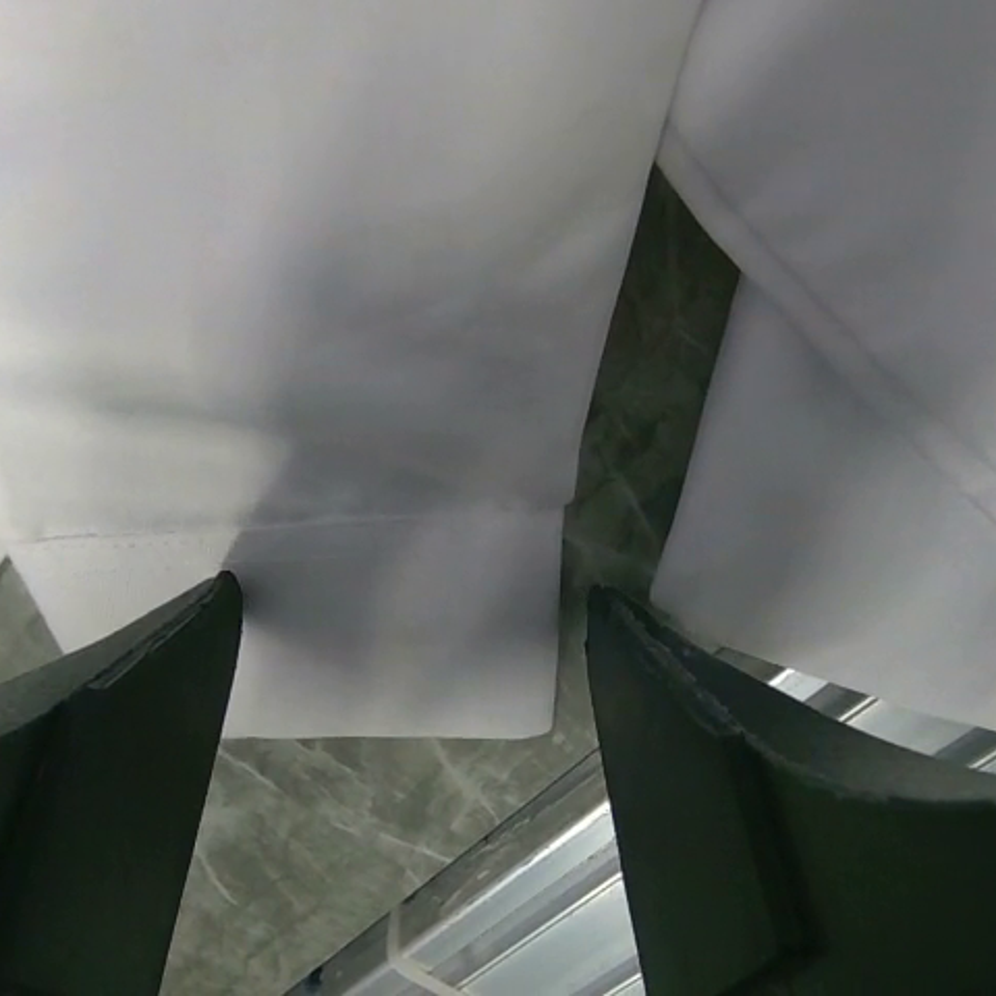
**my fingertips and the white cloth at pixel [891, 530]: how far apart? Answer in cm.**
8.2

